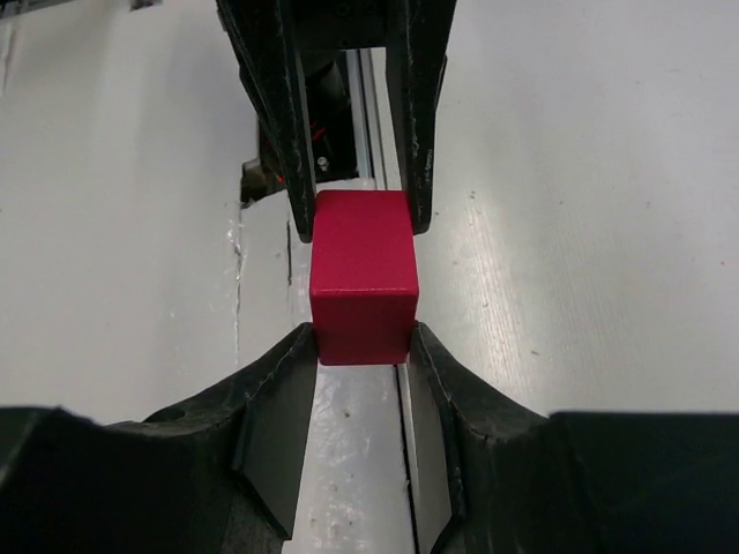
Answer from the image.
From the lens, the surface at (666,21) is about 0.487 m away.
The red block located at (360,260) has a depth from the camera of 0.134 m.
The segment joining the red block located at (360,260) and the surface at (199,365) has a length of 0.363 m.
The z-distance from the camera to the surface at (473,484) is 0.052 m.
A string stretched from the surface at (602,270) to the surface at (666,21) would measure 0.306 m.
